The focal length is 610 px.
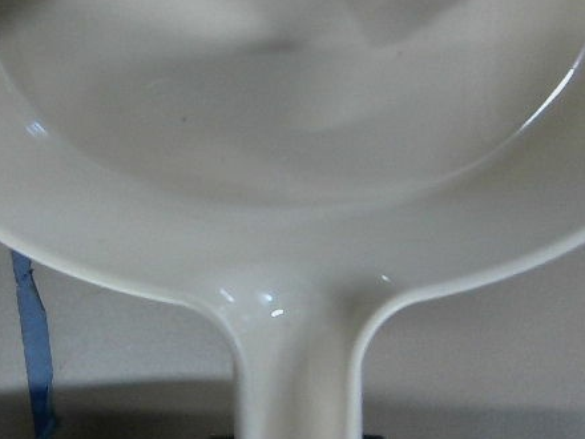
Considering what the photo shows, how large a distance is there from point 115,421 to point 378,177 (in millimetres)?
137

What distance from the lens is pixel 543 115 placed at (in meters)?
0.191

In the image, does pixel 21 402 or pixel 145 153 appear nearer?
pixel 145 153

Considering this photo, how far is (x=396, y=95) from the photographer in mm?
192

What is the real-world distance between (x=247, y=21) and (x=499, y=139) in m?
0.084

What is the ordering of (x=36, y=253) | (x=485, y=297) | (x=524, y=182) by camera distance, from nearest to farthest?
1. (x=36, y=253)
2. (x=524, y=182)
3. (x=485, y=297)

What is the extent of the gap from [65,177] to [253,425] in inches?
3.60

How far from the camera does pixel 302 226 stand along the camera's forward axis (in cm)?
18.7

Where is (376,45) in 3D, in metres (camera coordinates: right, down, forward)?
(0.025, -0.052, 0.189)

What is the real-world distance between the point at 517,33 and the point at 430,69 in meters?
0.027

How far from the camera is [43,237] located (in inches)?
5.52

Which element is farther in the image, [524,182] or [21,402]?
[21,402]

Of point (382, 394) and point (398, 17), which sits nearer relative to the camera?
point (398, 17)

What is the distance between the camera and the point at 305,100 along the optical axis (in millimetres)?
191

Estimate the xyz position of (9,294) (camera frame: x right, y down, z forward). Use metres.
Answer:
(-0.104, 0.028, 0.220)

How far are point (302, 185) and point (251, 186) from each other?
0.016 metres

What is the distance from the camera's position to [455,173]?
0.193 m

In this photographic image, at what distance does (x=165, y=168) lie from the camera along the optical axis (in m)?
0.191

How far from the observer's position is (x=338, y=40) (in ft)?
0.616

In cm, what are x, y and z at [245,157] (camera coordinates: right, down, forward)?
(-1.5, -1.9, 19.2)

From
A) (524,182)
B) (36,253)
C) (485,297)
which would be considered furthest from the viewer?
(485,297)

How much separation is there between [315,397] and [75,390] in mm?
129

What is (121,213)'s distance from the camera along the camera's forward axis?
0.570 feet
